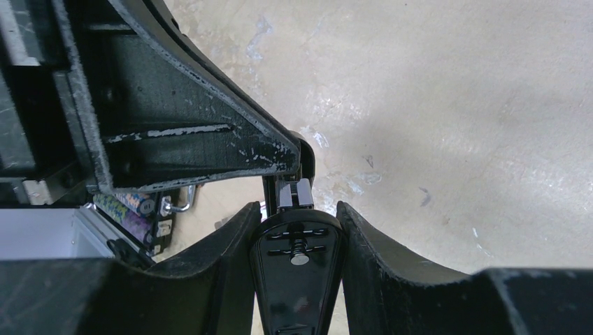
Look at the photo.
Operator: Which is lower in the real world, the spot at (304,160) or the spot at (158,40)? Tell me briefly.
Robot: It's the spot at (304,160).
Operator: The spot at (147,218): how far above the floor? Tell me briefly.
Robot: Its height is 0.028 m.
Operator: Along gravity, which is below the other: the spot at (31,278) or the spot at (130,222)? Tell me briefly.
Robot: It's the spot at (130,222).
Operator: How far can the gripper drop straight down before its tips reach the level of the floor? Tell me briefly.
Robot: The drop is 0.209 m.
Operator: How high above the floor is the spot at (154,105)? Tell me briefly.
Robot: It's 0.257 m up.
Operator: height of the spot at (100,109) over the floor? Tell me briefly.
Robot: Its height is 0.274 m.
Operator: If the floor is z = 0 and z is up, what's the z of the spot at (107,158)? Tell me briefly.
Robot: It's 0.271 m up.
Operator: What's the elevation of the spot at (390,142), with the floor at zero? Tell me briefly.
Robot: It's 0.000 m up.
